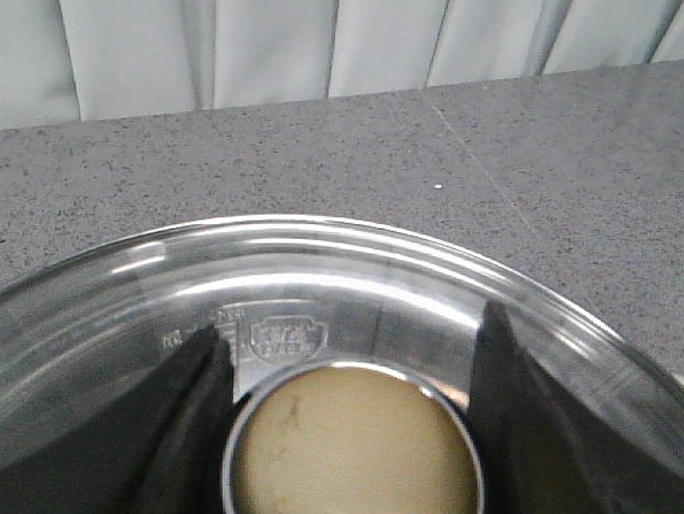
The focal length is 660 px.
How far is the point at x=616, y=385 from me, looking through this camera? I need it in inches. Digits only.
7.8
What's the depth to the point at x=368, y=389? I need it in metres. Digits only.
0.106
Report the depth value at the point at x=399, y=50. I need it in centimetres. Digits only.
53.5
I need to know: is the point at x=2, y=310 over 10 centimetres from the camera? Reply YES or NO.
YES
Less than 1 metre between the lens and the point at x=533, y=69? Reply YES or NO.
YES
